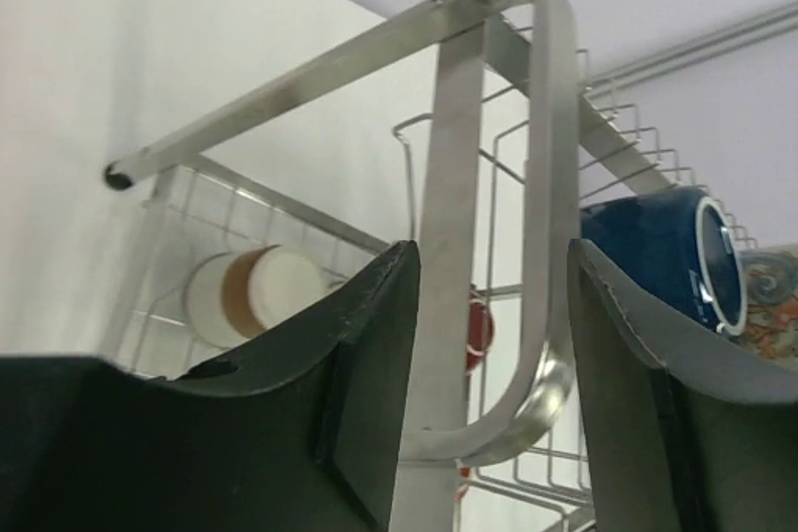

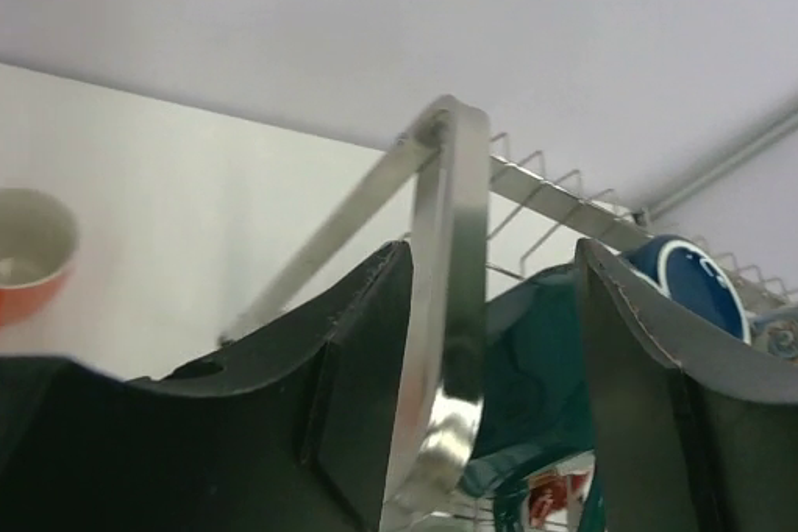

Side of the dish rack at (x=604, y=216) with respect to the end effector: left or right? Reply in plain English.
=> With respect to the fingers, the dish rack at (x=604, y=216) is located on the right.
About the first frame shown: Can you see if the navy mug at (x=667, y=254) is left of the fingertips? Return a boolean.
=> False
